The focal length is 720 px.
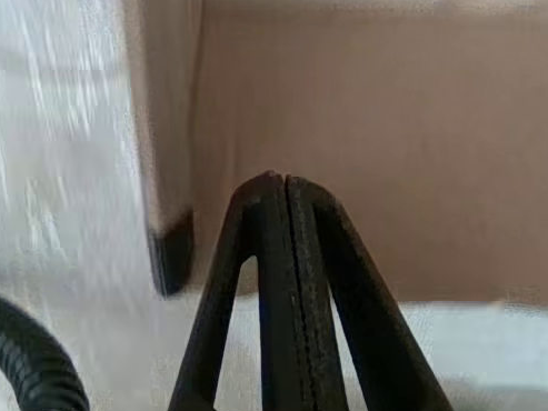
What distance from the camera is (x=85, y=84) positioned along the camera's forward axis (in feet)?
0.86

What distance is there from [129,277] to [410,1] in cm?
16.9

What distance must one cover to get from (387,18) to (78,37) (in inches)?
4.17

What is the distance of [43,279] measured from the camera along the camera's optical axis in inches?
12.64

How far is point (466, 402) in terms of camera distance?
39.2cm

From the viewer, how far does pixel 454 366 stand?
0.37m

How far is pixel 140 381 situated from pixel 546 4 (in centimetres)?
25.9

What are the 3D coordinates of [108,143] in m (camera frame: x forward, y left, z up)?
(0.279, 0.065, 0.024)

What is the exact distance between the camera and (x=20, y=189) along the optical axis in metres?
0.29

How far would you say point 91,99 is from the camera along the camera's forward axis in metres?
0.27

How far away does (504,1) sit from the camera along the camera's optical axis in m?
0.24

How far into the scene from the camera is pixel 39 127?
0.27 meters

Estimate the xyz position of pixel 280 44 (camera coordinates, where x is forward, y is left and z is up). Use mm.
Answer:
(232, -1, 51)

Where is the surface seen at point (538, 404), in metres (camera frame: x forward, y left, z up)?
(0.401, -0.143, -0.109)

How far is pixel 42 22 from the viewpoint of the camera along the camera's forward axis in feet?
0.81
